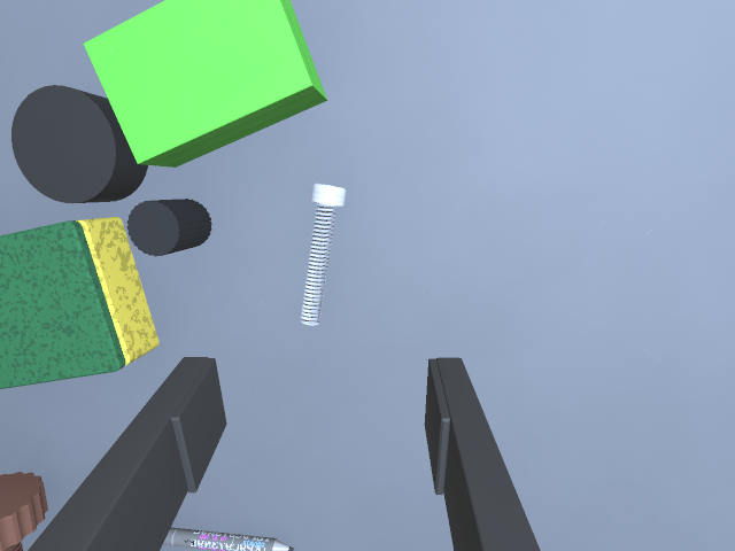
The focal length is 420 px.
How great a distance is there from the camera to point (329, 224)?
19.2 centimetres

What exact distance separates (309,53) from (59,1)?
12.3 centimetres

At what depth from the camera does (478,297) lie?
0.201m

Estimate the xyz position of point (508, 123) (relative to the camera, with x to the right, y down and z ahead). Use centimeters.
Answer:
(6.2, -6.7, 18.4)

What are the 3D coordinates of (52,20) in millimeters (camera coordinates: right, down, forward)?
(-150, -121, 198)

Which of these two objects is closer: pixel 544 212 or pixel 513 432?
pixel 544 212

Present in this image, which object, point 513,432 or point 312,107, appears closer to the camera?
point 312,107

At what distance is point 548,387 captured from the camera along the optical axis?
20.6cm

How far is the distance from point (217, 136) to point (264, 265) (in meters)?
0.064

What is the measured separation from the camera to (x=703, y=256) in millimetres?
186

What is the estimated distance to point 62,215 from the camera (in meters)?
0.218

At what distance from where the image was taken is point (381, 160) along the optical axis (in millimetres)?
193

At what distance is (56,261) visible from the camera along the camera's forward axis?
18.7cm

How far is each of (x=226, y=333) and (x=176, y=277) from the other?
0.039 metres

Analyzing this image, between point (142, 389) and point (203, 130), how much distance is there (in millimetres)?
151

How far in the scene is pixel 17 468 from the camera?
0.840 feet

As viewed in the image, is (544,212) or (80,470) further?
(80,470)
